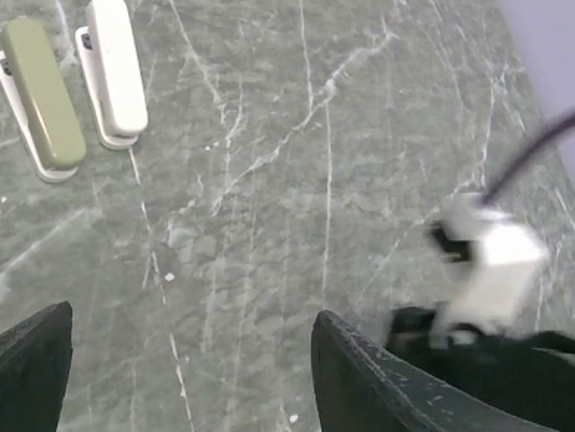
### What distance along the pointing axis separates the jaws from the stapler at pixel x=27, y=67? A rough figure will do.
25 cm from the fingertips.

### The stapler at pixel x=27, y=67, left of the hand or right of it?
Left, no doubt.

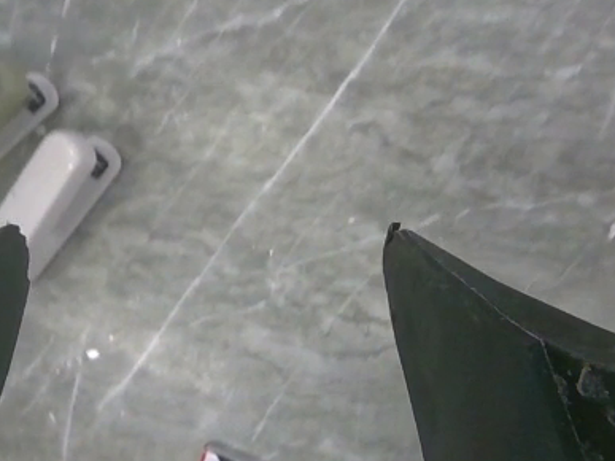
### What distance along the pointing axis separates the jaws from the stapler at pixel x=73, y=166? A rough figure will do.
13 cm from the fingertips.

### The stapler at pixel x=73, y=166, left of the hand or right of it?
Left, no doubt.

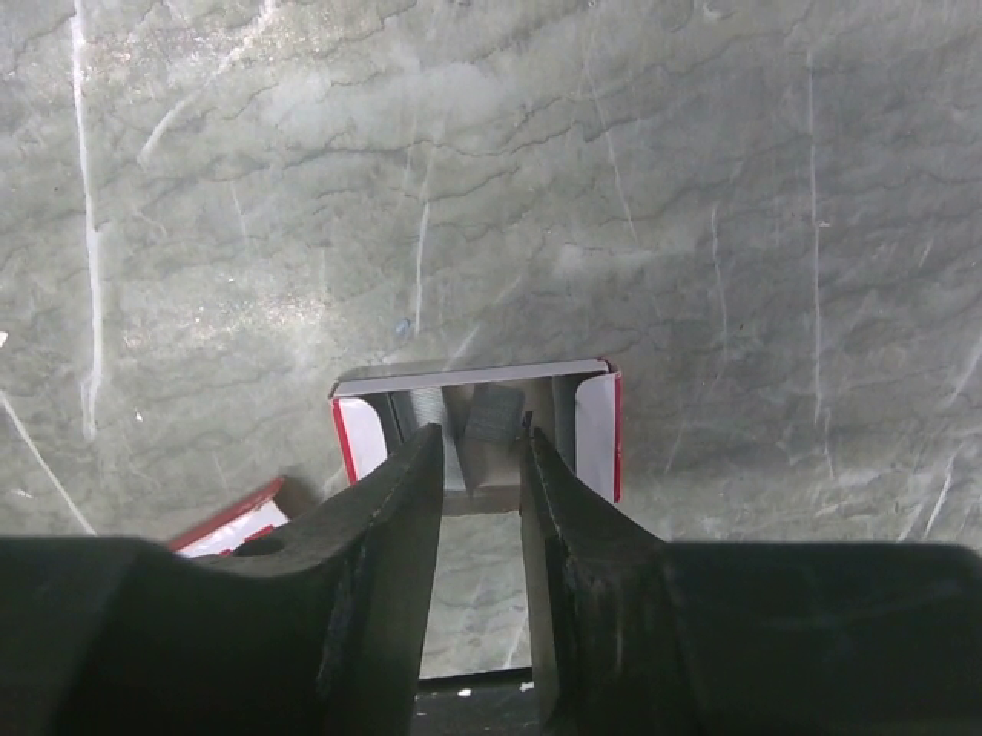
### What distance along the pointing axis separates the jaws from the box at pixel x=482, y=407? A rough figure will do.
1 cm from the fingertips.

